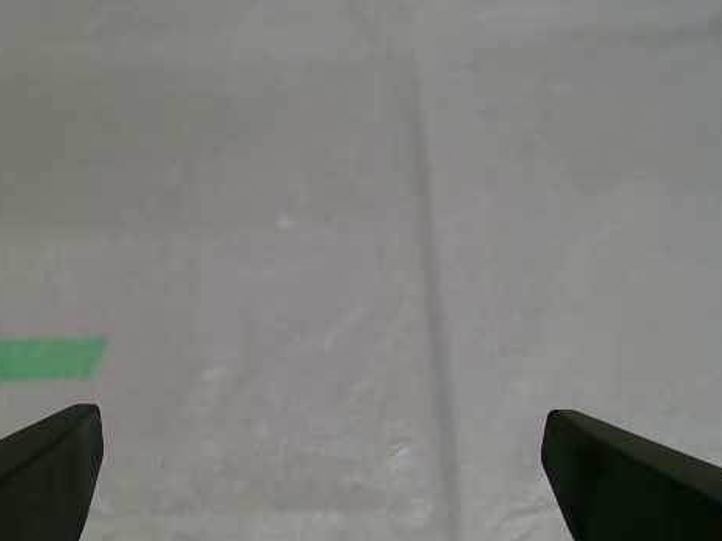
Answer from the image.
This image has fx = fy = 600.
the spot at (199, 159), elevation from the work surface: 0 cm
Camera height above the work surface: 29 cm
